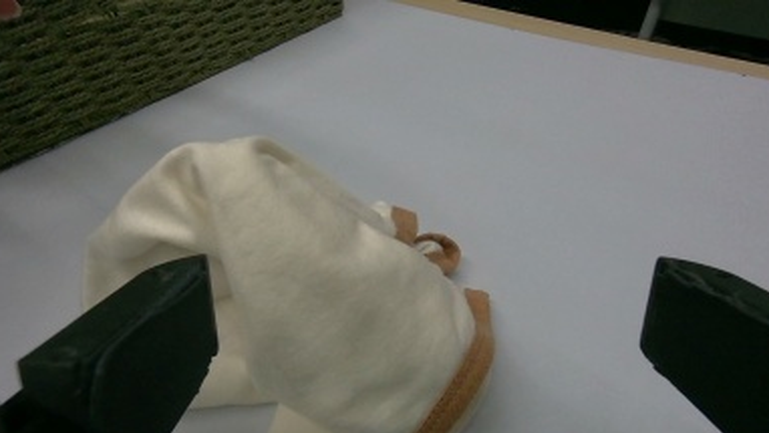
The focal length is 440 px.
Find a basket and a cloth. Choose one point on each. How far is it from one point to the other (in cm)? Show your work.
Basket: pixel (69, 65), depth ≈ 30.8 cm
Cloth: pixel (357, 337), depth ≈ 13.0 cm
Offset in the image plane ≈ 26.6 cm
Depth offset = 30.8 − 13.0 = 17.8 cm
Total distance = √(offset in the image plane² + depth offset²) = √(26.6² + 17.8²) = 32.0 cm
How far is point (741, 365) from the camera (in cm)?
6.8
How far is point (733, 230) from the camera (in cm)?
23.9
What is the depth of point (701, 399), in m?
0.076
